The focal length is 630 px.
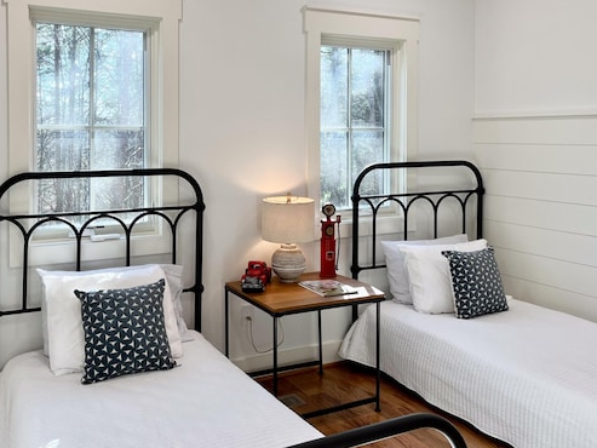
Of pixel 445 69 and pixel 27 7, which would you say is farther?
pixel 445 69

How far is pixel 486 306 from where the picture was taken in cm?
348

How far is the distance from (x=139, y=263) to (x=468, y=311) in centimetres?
175

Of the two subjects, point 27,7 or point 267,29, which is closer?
point 27,7

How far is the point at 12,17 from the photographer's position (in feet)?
9.08

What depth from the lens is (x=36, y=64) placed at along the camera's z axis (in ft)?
9.68

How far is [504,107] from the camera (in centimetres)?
408

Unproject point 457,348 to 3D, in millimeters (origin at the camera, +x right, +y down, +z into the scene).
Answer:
(767, 601, 3129)

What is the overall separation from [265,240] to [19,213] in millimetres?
1240

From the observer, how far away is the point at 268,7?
11.3 ft

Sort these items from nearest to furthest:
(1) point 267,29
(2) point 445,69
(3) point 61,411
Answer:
(3) point 61,411
(1) point 267,29
(2) point 445,69

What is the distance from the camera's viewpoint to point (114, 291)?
8.71ft

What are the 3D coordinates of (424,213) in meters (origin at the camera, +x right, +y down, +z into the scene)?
(0.81, -0.07, 4.14)

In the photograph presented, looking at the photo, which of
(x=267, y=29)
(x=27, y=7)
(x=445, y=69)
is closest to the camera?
(x=27, y=7)

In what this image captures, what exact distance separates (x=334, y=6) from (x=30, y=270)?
221 centimetres

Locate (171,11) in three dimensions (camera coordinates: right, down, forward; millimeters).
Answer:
(-639, -1069, 3146)

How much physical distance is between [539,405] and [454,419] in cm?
57

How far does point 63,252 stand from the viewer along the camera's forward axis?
9.78 feet

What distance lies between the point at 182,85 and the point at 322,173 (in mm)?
1053

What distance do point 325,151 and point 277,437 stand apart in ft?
6.75

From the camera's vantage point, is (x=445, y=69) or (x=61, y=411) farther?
(x=445, y=69)

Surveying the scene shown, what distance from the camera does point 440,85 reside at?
13.6 ft

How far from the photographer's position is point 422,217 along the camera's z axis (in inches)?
163
